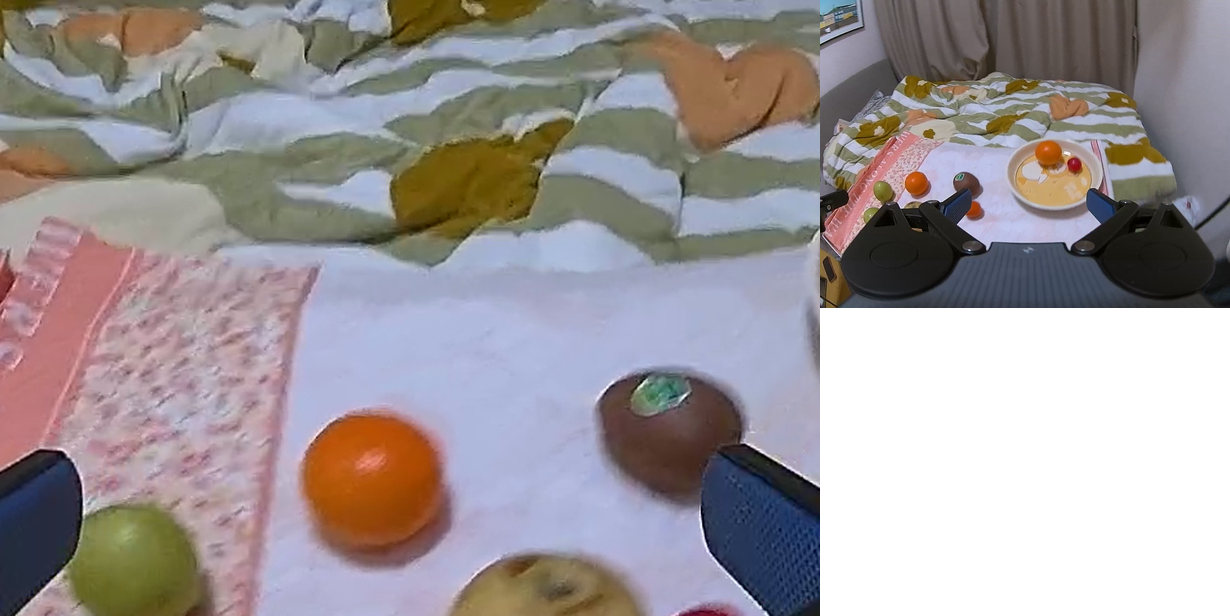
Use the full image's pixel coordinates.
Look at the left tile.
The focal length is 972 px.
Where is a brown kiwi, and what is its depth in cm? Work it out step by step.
Location: (671, 431)
Endpoints: (625, 477), (703, 376)
Size in the image = √((703 − 625)² + (477 − 376)²) = 128 px
Real size ≈ 5.2 cm
Distance = focal length × real size / size in the image = 972 × 5.2 / 128 = 39.5 cm
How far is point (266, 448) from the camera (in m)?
0.426
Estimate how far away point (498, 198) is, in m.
0.876
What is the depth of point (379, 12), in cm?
125.6
